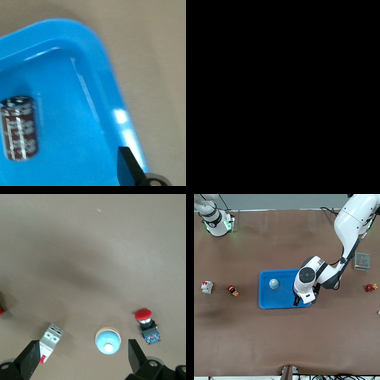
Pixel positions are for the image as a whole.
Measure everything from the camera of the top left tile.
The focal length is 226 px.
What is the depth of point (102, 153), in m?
0.207
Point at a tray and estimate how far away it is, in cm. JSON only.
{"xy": [69, 34], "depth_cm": 15.3}
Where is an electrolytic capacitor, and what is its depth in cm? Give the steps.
Position in the image: (17, 128)
Opposite edges: (14, 96), (23, 160)
Size in pixels = √((23 - 14)² + (160 - 96)²) = 65 px
Actual size ≈ 5.2 cm
Depth = focal length · actual size / size in pixels = 226 · 5.2 / 65 = 18.1 cm
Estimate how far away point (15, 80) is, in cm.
19.1
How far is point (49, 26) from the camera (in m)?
0.152
